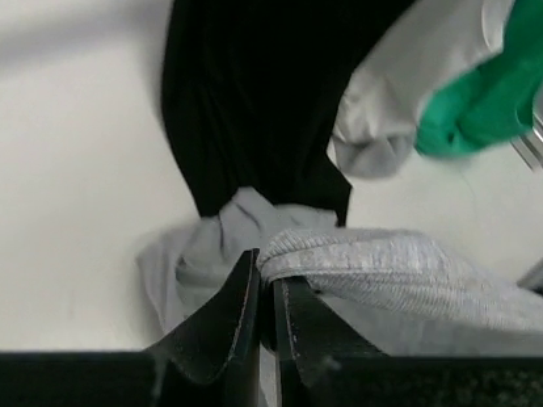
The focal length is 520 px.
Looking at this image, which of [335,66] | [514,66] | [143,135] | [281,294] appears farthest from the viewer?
[514,66]

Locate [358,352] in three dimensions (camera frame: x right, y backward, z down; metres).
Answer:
(0.013, -0.077, 0.022)

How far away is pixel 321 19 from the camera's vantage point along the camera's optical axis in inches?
16.15

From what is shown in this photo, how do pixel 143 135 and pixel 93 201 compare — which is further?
pixel 143 135

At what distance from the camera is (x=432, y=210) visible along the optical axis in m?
0.608

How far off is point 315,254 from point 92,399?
0.321ft

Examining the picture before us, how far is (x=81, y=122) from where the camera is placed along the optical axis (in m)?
0.502

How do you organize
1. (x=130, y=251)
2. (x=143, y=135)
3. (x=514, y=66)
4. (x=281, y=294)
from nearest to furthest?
(x=281, y=294)
(x=130, y=251)
(x=143, y=135)
(x=514, y=66)

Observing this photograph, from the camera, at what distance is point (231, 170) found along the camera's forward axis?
0.518m

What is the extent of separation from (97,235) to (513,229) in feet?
1.619

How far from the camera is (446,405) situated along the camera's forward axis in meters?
0.032

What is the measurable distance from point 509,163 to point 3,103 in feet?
1.999

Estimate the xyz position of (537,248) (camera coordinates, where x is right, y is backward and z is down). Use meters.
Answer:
(0.335, -0.643, 0.057)

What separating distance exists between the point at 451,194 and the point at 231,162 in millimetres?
284

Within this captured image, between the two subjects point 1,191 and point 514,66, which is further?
point 514,66

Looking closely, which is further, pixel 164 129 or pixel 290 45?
pixel 164 129

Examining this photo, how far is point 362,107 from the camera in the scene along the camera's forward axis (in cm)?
57.6

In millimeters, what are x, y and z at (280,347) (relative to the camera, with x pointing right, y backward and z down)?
(1, -81, 23)

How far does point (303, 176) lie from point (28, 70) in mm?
293

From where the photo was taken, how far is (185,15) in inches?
19.32

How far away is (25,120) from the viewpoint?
1.588 feet

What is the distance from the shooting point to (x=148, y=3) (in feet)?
1.925
